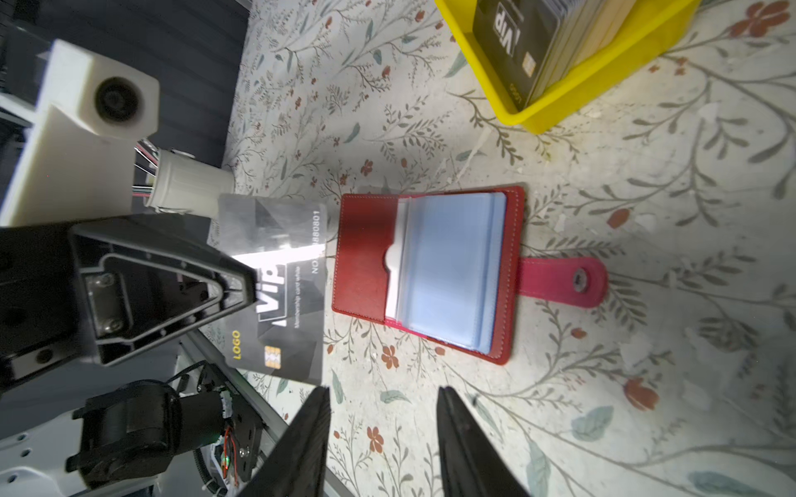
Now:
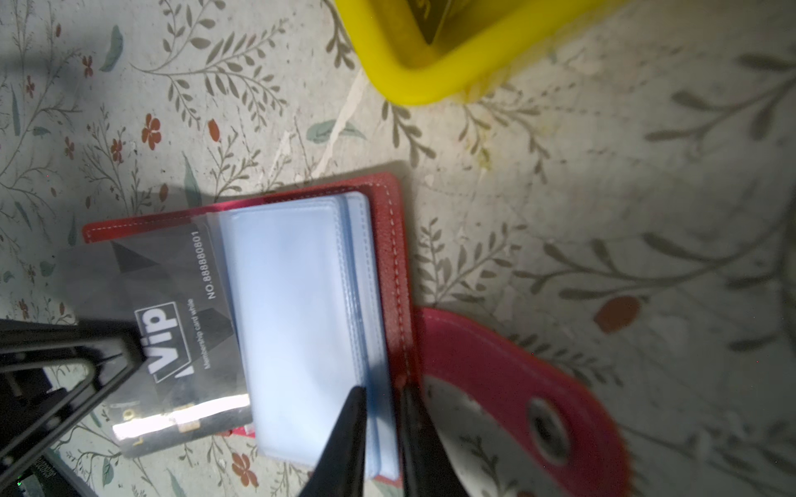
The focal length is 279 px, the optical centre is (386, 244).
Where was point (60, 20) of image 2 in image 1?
[326, 123]
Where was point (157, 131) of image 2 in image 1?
[370, 166]
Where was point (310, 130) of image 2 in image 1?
[457, 156]
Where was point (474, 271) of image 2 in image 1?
[543, 209]
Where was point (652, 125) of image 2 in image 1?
[625, 133]
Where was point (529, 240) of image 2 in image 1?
[571, 190]
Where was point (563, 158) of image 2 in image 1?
[585, 151]
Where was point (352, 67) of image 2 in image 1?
[482, 126]
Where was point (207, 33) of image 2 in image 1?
[408, 121]
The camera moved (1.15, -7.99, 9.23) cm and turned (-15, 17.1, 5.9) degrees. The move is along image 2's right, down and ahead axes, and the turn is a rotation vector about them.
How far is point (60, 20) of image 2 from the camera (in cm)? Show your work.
Same point in image 1: (326, 123)
Lens distortion: small, but non-square pixels can throw off triangulation
Depth: about 16.6 cm
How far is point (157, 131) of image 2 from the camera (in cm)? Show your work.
Same point in image 1: (370, 166)
Lens distortion: small
Corrected for the turn = (370, 166) rotated by (15, -17.1, -5.9) degrees = (260, 76)
Disparity in x = 260 - 157 = 103 px
Pixels from centre = 260 - 386 = -126 px
Depth = (focal length * move right - pixels from centre * move ahead) / disparity = (279 * 1.15 - (-126) * 9.23) / 103 = (320.85 - (-1162.98)) / 103 = 1483.83 / 103 = 14.4 cm
